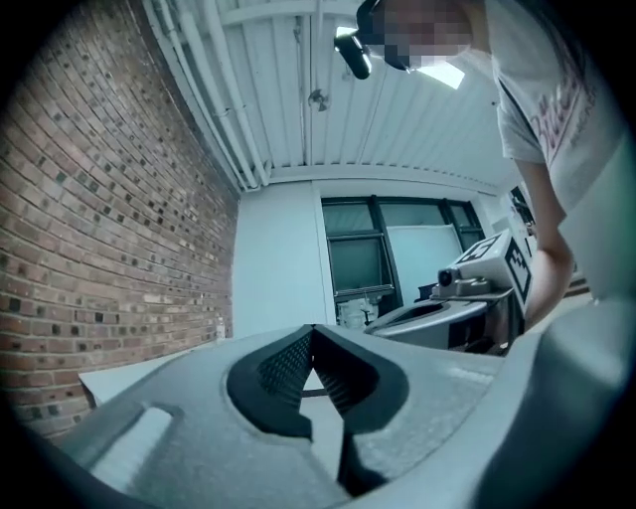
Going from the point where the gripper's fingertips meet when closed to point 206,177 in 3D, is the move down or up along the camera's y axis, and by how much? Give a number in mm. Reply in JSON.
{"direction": "up", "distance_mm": 776}

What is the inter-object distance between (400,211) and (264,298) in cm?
256.3

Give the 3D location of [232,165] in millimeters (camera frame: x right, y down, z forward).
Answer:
(-925, -980, 1443)

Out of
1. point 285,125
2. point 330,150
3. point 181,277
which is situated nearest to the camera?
point 181,277

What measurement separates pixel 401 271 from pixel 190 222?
257.0 cm

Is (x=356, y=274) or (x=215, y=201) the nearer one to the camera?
(x=215, y=201)

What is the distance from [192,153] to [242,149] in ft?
1.998

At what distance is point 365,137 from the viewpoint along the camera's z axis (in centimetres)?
166.3

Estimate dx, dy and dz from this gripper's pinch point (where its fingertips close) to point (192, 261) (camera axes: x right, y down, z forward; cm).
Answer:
(-97.0, 2.7, 89.0)

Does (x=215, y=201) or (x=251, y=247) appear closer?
(x=215, y=201)

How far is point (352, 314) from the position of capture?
74.28 inches

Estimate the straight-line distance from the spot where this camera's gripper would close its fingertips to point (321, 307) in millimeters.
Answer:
1575

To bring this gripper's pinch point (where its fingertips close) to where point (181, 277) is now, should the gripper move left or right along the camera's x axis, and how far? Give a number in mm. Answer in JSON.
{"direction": "left", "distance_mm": 956}

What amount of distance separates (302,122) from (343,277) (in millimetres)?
2047

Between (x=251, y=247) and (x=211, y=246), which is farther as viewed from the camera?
(x=251, y=247)

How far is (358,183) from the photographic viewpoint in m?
2.145

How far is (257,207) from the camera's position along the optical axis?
196.3 centimetres

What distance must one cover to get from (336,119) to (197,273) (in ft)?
7.122

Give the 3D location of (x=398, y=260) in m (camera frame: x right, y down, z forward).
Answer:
(1.278, 0.136, 2.077)

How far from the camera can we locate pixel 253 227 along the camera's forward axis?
1.863 meters

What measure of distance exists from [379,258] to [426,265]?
0.845 metres

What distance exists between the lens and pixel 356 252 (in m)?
2.155

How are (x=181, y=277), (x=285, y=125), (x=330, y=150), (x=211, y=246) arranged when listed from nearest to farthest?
(x=181, y=277) → (x=211, y=246) → (x=285, y=125) → (x=330, y=150)

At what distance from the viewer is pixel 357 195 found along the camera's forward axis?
7.851 feet

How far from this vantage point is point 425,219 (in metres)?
2.388

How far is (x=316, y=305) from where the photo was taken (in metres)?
1.585

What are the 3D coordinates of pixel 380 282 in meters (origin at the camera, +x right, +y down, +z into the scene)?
(0.952, 0.446, 2.033)
